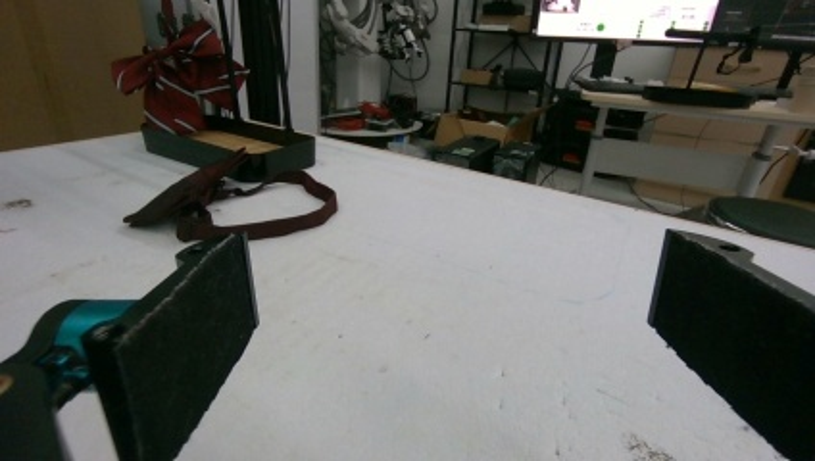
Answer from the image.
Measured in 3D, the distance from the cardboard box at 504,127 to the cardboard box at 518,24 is 88.1 centimetres.
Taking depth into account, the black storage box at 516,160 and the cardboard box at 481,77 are 146.3 centimetres apart.
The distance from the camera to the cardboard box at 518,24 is 279.7 centimetres.
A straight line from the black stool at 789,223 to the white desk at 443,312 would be 115.7 centimetres long.
